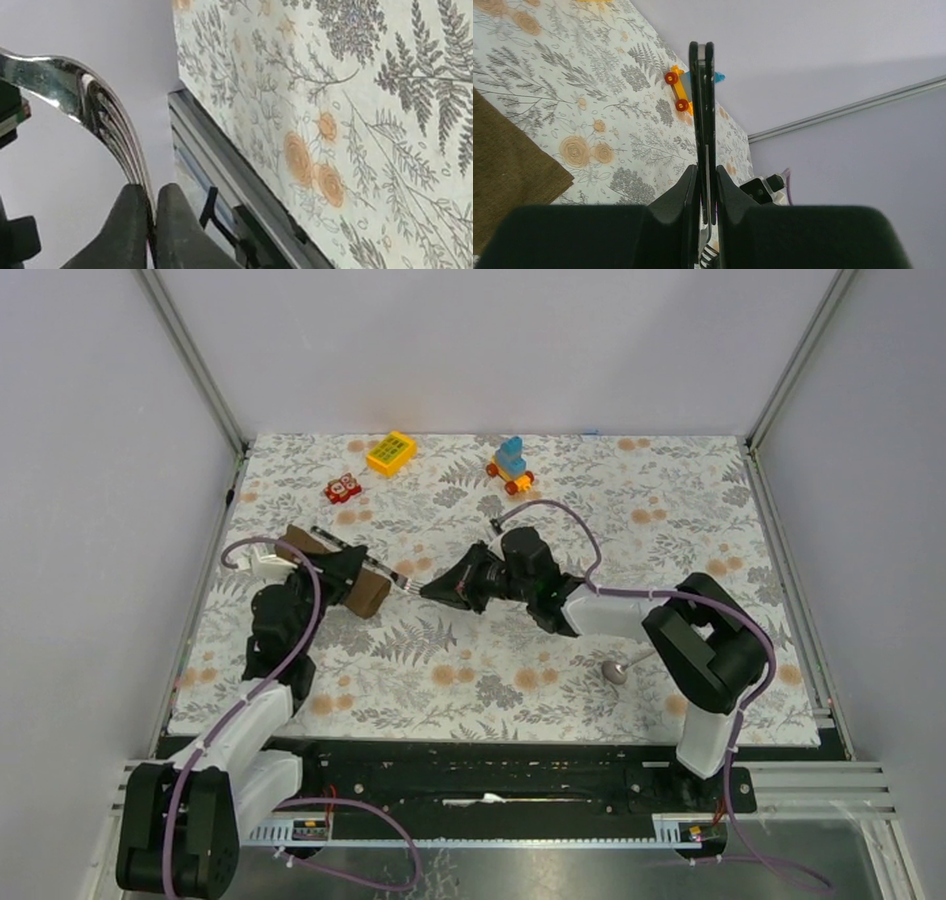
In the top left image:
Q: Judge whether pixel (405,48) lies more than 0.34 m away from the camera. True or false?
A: false
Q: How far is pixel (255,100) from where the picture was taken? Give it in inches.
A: approximately 17.8 in
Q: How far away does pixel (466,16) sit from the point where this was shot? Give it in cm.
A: approximately 23.5 cm
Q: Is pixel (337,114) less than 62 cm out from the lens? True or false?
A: true
